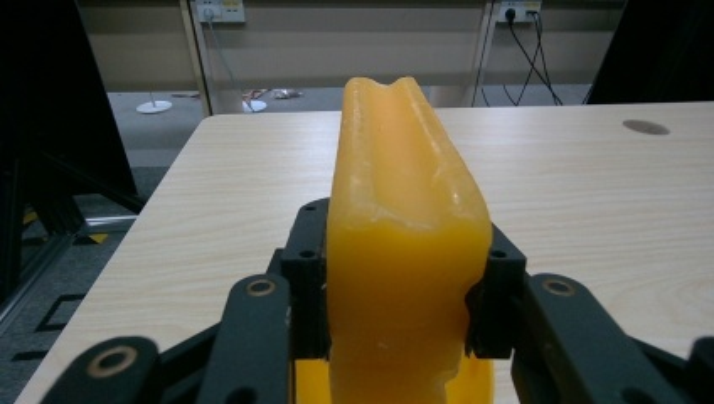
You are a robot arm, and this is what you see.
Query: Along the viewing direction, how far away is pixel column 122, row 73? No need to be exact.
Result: 136 centimeters.
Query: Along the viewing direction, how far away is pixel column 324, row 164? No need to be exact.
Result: 36 centimeters.
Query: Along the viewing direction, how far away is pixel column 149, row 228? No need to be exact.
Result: 27 centimeters.
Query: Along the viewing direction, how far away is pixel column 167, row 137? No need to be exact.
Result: 166 centimeters.
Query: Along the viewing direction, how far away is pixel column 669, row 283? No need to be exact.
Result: 23 centimeters.
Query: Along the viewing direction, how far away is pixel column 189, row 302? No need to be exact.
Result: 21 centimeters.
